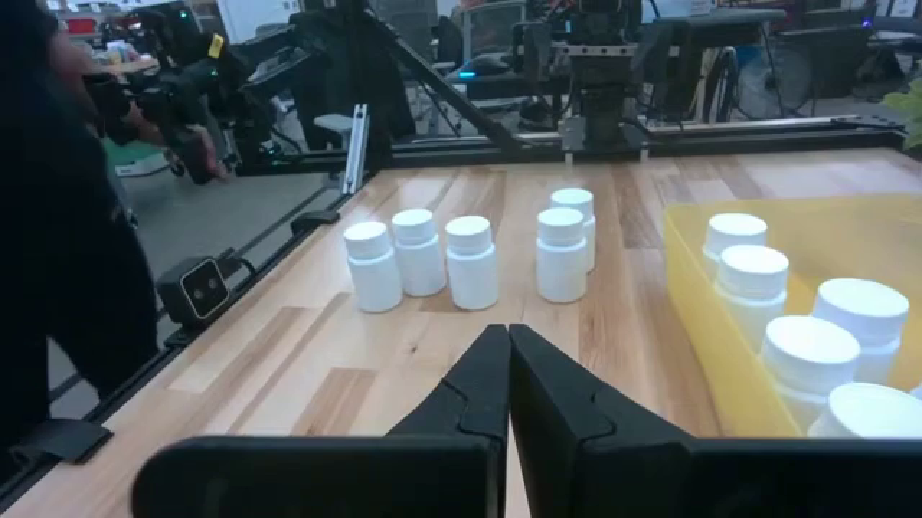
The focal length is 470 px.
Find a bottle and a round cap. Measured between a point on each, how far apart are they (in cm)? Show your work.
Bottle: pixel (372, 261), depth ~ 38.0 cm
Round cap: pixel (468, 232), depth ~ 36.1 cm
Offset in the image plane ~ 8.1 cm
Depth offset = 38.0 - 36.1 = 1.9 cm
Distance = sqrt(offset in the image plane**2 + depth offset**2) = sqrt(8.1**2 + 1.9**2) = 8.3 cm
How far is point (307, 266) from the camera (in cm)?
49.5
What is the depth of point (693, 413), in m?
0.27
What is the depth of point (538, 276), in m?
0.40
